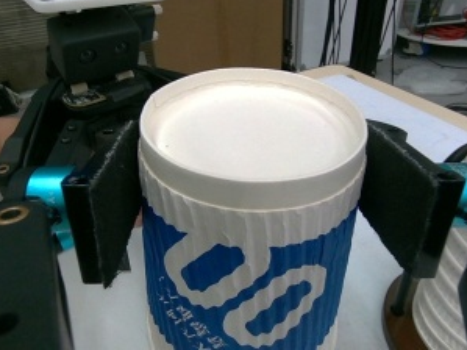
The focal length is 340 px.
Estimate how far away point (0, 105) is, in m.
2.074
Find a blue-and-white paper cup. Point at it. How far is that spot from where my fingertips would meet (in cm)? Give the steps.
Where the fingertips would meet: pixel (247, 181), depth ~ 11.2 cm
Blue-and-white paper cup: pixel (253, 139), depth ~ 8.5 cm
Forward = object depth - fingertip depth = 8.5 - 11.2 = -2.7 cm
Right of the fingertips ~ 0.0 cm
Down from the fingertips ~ -1.2 cm
Distance = sqrt(forward**2 + right**2 + down**2) = sqrt((-2.7)**2 + 0.0**2 + (-1.2)**2) = 3.0 cm
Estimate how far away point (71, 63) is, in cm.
16.7
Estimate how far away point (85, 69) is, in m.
0.176
